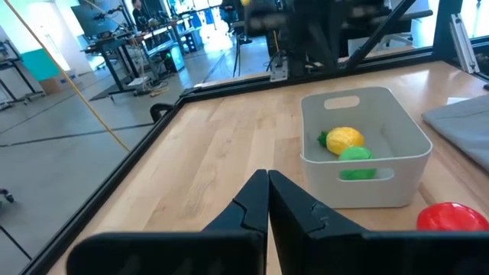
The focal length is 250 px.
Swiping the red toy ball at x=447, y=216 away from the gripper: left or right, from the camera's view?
Right
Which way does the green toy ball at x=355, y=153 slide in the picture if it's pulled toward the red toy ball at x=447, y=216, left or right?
Right
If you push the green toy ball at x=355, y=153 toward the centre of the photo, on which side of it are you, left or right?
Right
